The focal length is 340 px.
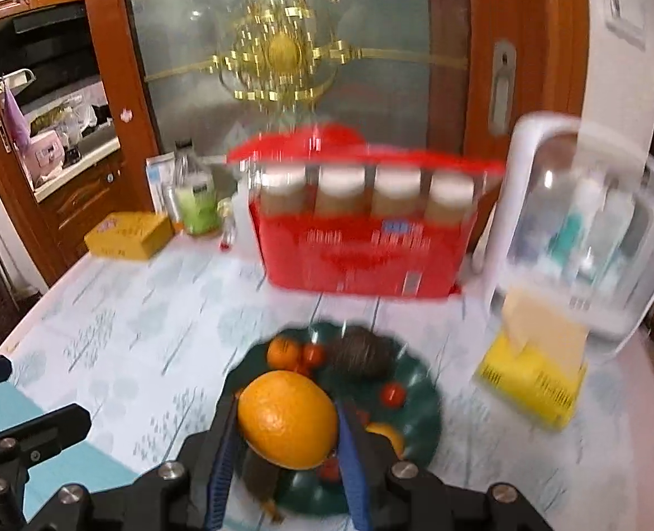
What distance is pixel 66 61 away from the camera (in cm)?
133.4

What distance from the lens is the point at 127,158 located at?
675 mm

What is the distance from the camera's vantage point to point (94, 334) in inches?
17.26

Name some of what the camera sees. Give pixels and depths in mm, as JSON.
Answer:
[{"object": "dark green plate", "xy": [425, 379], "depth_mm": 360}]

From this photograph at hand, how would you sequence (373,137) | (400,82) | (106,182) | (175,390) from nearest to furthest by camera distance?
(175,390), (400,82), (373,137), (106,182)

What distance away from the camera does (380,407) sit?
0.349 metres

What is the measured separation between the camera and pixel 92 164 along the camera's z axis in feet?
4.165

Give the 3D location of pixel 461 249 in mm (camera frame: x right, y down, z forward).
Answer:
(176, -25, 422)

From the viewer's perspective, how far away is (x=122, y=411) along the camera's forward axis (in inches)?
13.32

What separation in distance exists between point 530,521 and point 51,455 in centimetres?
16.2

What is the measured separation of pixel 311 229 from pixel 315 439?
0.330 metres

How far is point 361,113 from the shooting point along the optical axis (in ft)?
1.789

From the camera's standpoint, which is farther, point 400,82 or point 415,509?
point 400,82

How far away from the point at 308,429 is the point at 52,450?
0.344ft

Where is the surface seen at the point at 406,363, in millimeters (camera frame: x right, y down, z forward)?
(95, 111, 379)

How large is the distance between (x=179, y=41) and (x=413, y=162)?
498 millimetres

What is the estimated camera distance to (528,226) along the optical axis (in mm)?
412

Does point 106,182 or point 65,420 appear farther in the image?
point 106,182
